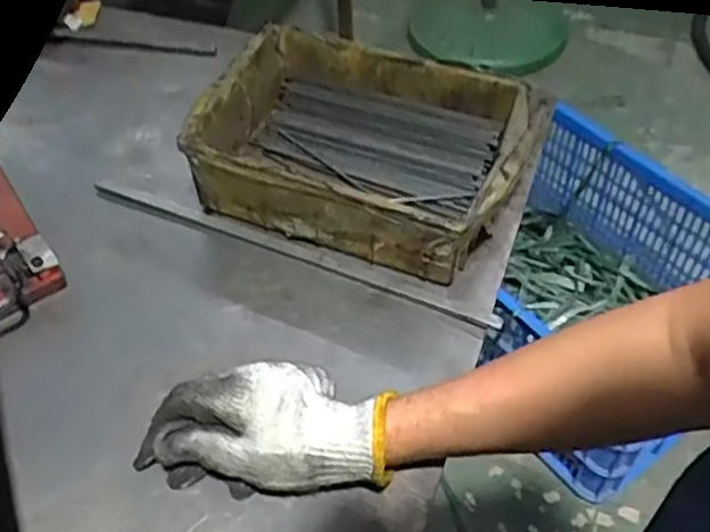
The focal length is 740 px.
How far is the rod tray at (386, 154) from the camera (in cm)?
62.8
